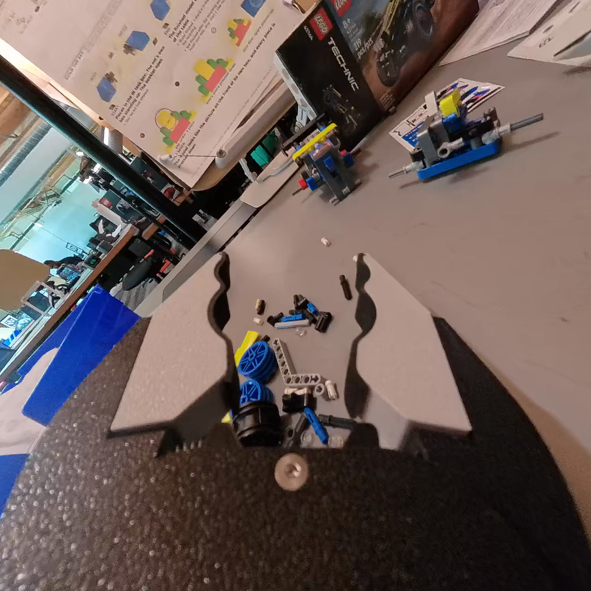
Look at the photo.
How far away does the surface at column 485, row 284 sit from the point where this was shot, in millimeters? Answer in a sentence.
Along the camera's viewing axis, the surface at column 485, row 284 is 149 mm out.
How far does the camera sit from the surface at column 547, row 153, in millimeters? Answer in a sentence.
The range from the camera to the surface at column 547, row 153 is 168 mm.
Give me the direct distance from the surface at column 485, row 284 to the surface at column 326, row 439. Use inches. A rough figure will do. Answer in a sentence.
The surface at column 485, row 284 and the surface at column 326, row 439 sit about 5 in from each other.
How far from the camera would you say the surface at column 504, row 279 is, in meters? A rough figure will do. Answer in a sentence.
The camera is separated from the surface at column 504, row 279 by 0.14 m.
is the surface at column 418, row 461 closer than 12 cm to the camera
Yes.
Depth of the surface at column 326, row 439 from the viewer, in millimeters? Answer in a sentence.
Relative to the camera, the surface at column 326, row 439 sits at a depth of 156 mm.
